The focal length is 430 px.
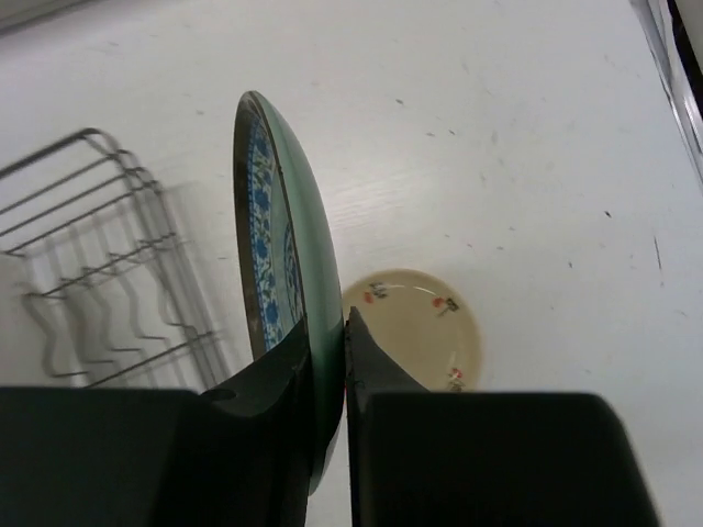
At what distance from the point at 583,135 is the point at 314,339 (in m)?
0.403

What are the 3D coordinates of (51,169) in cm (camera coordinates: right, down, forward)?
(-34.0, -11.4, 48.1)

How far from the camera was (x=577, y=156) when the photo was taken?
40.7cm

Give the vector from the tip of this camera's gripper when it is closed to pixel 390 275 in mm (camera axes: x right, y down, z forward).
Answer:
(44, -12, 271)

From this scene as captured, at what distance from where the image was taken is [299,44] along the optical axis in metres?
0.452

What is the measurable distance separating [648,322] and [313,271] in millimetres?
396

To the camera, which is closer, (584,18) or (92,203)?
(584,18)

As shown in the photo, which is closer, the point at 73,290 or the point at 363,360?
the point at 363,360

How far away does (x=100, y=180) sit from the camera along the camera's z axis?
0.472m

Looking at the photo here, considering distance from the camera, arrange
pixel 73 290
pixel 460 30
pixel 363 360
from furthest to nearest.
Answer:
1. pixel 73 290
2. pixel 460 30
3. pixel 363 360

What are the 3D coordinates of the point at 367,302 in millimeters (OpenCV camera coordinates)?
(15, 32, 421)

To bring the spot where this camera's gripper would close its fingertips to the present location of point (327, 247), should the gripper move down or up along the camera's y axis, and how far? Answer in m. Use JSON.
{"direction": "up", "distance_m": 0.023}

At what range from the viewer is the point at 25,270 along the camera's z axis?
0.477 metres

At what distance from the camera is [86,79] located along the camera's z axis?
484mm

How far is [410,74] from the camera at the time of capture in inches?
17.09

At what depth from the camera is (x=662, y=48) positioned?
40.8cm

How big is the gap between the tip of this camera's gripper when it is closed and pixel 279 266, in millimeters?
64

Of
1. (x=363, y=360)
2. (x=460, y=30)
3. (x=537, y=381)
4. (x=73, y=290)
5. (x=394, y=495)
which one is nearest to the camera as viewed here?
(x=394, y=495)

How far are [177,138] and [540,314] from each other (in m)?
0.414

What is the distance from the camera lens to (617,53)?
0.410 m

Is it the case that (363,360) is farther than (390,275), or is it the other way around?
(390,275)

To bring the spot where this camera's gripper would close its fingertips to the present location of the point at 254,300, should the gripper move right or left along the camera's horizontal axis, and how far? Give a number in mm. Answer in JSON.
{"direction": "left", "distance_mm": 46}

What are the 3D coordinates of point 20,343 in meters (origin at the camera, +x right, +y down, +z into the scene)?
(-0.368, 0.081, 0.472)

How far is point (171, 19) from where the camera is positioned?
0.475 meters

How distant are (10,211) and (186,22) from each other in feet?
0.958

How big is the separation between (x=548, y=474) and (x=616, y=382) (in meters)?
0.434

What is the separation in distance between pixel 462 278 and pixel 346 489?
36.6 centimetres
